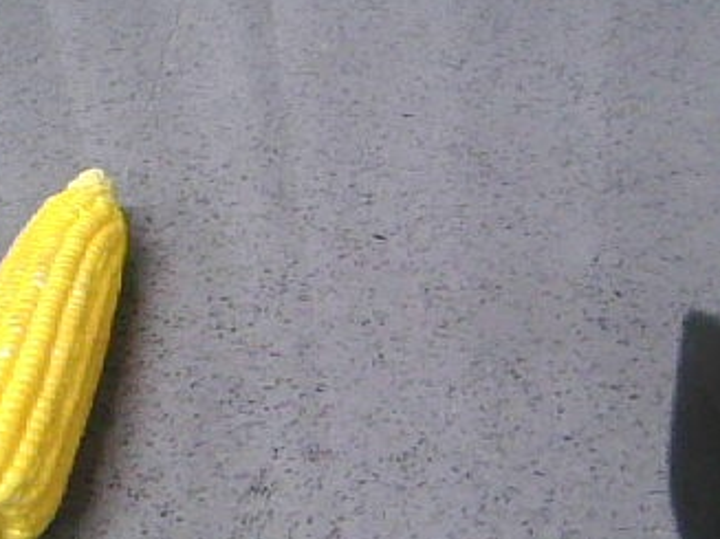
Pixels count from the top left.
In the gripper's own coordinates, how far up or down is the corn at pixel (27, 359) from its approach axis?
0.118 m down
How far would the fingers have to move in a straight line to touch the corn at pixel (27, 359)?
0.256 m
